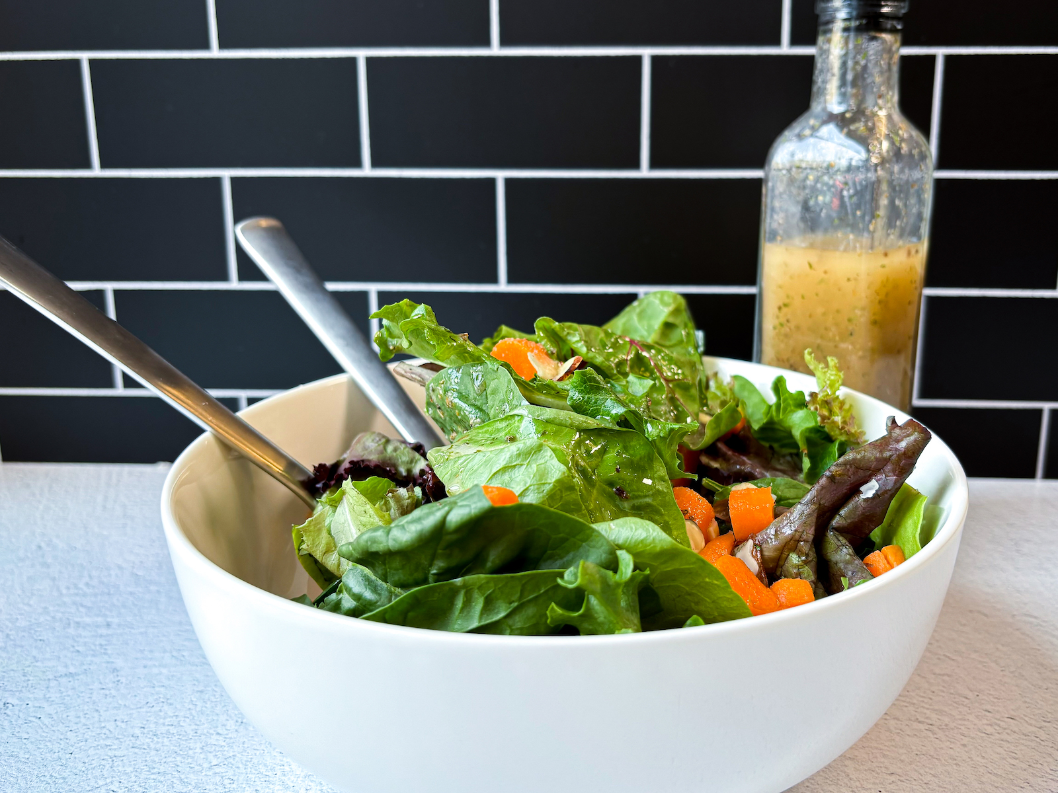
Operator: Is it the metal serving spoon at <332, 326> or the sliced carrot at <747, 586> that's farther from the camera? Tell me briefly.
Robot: It's the metal serving spoon.
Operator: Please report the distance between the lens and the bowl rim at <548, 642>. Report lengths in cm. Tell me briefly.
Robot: Maybe 35.4cm.
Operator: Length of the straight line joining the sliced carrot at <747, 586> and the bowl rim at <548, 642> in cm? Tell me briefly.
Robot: Straight line: 11.3cm.
